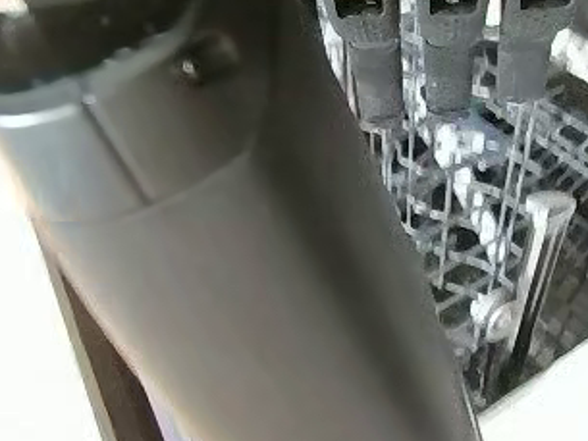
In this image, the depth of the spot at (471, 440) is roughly 9.4 cm.
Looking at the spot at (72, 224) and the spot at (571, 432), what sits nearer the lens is the spot at (72, 224).
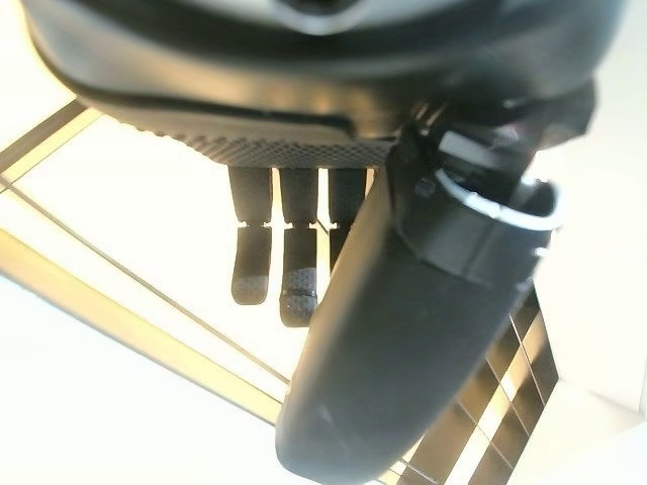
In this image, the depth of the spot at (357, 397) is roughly 6.9 cm.
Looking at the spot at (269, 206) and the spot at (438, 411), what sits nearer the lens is the spot at (438, 411).
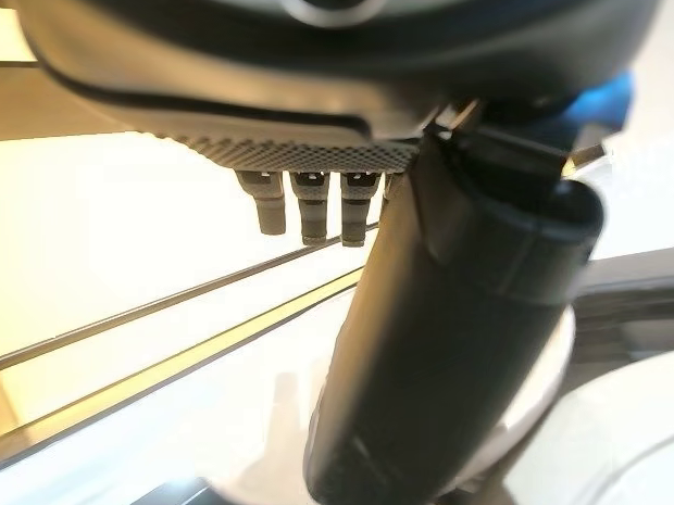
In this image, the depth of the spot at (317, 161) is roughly 8.2 cm.
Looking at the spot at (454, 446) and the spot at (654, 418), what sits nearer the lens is the spot at (454, 446).
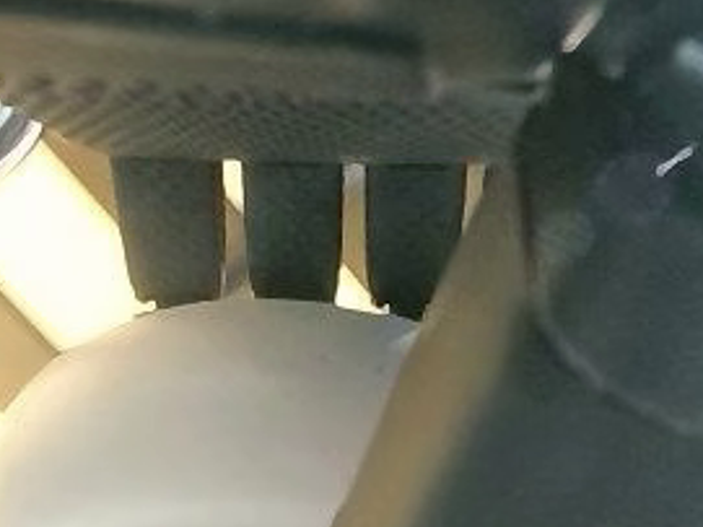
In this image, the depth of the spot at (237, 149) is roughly 8.3 cm.
